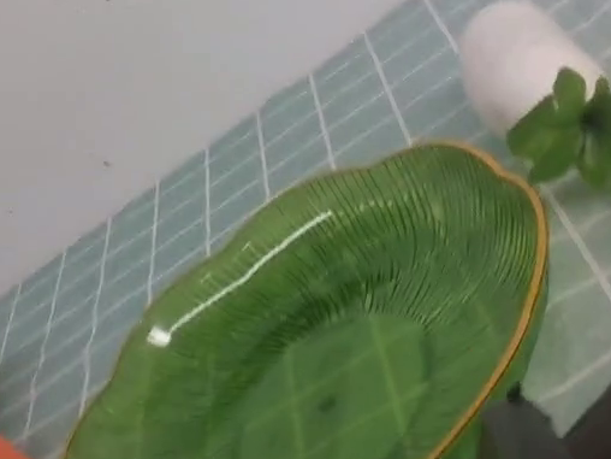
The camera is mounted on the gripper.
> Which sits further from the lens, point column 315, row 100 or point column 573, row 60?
Point column 315, row 100.
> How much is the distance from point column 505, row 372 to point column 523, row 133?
0.105 m.
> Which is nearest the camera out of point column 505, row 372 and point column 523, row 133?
Point column 505, row 372.
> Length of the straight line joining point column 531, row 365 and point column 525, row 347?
0.036 m.
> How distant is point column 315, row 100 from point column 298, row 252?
0.224 m.
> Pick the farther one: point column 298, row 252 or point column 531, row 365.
Point column 298, row 252.
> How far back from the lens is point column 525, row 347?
0.385 m.
